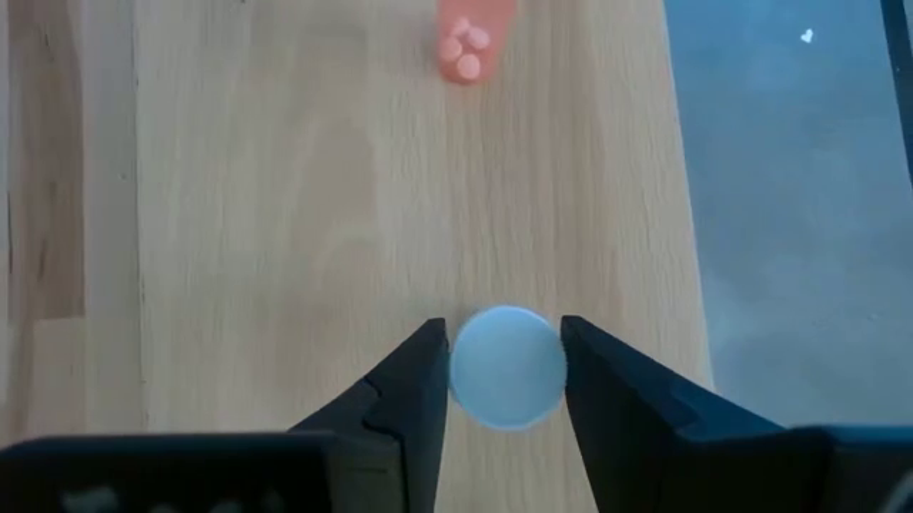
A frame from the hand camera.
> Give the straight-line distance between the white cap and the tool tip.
0.5 inches
